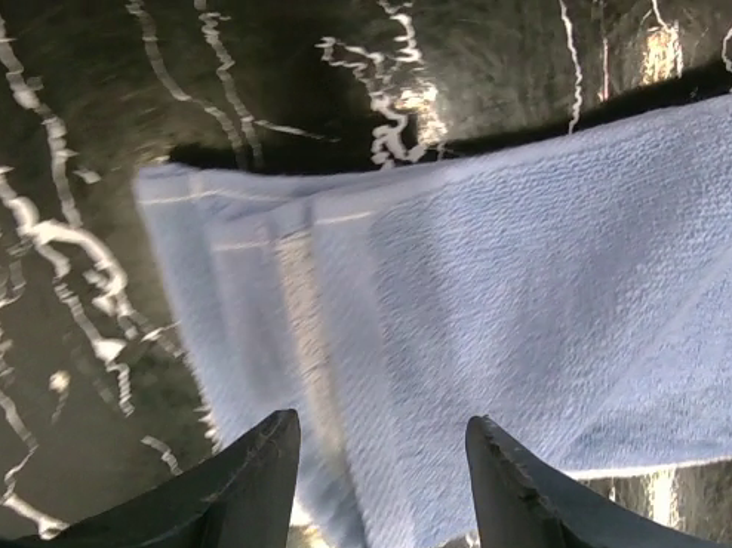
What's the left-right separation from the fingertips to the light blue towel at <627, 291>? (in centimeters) right: 6.9 centimeters
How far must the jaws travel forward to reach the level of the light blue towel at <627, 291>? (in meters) about 0.039 meters
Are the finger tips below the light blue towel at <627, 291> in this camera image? yes
